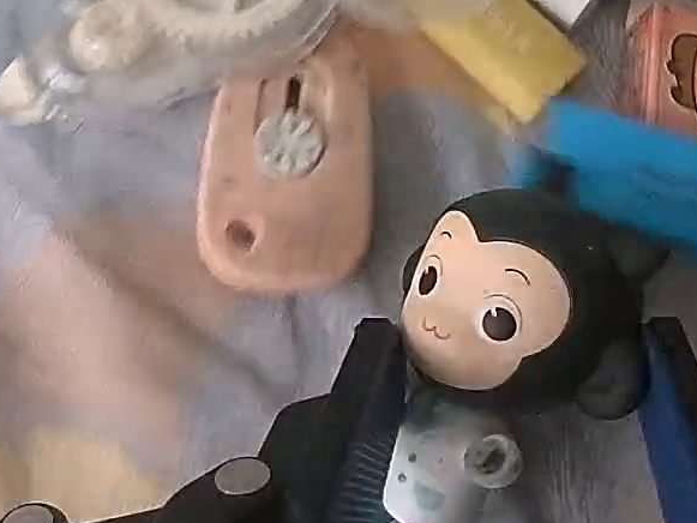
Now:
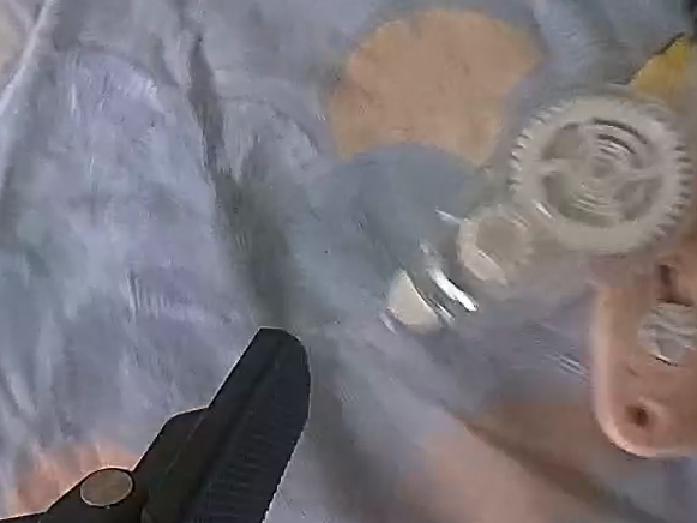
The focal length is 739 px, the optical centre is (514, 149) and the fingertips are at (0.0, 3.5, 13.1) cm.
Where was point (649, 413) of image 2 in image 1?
[253, 233]
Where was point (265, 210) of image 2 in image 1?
out of view
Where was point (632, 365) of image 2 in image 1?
[236, 174]
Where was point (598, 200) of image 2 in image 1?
out of view
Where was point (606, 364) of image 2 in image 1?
[210, 173]
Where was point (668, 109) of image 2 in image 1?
out of view
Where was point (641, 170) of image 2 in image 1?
out of view
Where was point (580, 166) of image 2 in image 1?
out of view
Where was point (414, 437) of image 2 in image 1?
[9, 245]
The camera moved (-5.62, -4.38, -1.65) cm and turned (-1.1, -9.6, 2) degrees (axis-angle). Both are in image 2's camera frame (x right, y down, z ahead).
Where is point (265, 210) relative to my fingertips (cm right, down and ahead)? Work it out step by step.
Match in image 1: out of view, so can't triangulate
Depth ≈ 16.6 cm
Right of the camera ≈ -5.8 cm
Down from the camera ≈ 1.4 cm
Offset = (right, down, depth) - fingertips = (-5.8, 1.4, 16.6) - (0.0, 3.5, 13.1) = (-5.8, -2.1, 3.5) cm
Between the fingers? no
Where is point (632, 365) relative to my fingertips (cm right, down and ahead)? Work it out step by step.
Match in image 1: (236, 174)
Lens distortion: large, but it mostly cancels out here
Without the rotation = (236, 174) rotated by (1.1, 9.6, -2) degrees = (371, 166)
Disparity in x = 371 - 632 = -261 px
Pixels from centre = 371 - 514 = -143 px
Depth = (focal length · move right - pixels from centre · move ahead) / disparity = (739 · (-5.62) - (-143) · (-1.65)) / (-261) = (-4153.18 - 235.95) / (-261) = -4389.13 / (-261) = 16.8 cm
Right of the camera ≈ 2.8 cm
Down from the camera ≈ 5.1 cm
Offset = (right, down, depth) - fingertips = (2.8, 5.1, 16.8) - (0.0, 3.5, 13.1) = (2.8, 1.6, 3.7) cm
Between the fingers? no
